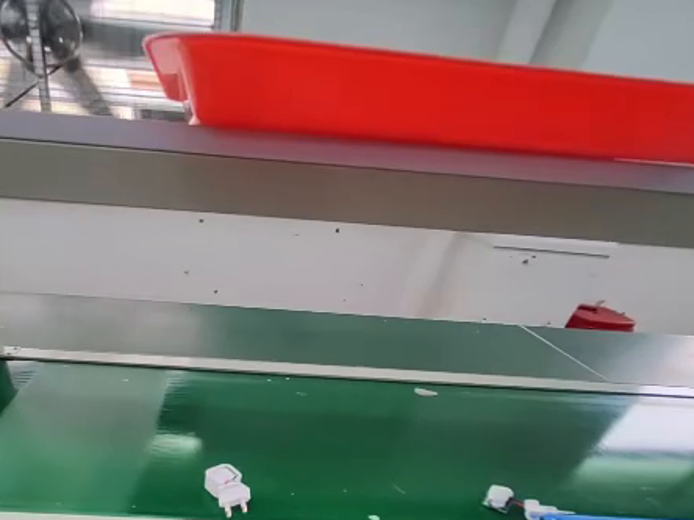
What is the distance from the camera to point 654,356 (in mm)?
2801

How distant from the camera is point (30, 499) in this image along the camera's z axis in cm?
39.7

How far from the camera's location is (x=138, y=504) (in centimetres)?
41.9

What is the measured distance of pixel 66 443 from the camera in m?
0.503

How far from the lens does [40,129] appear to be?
0.278m
